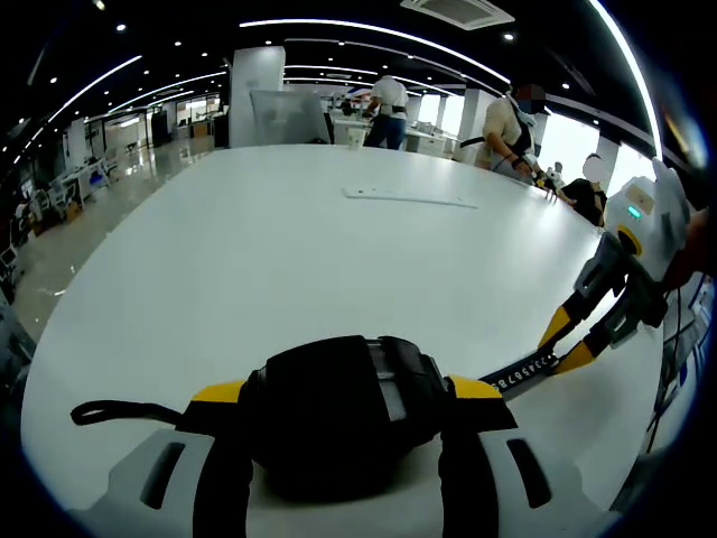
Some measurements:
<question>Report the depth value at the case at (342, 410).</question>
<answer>About 6.2 cm.</answer>
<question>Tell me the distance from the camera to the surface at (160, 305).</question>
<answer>About 17.4 cm.</answer>
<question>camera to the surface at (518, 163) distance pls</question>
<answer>About 101.7 cm.</answer>
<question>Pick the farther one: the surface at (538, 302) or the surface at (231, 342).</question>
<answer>The surface at (538, 302).</answer>
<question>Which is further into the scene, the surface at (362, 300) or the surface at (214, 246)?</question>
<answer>The surface at (214, 246).</answer>
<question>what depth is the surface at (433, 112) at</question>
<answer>About 519.6 cm.</answer>
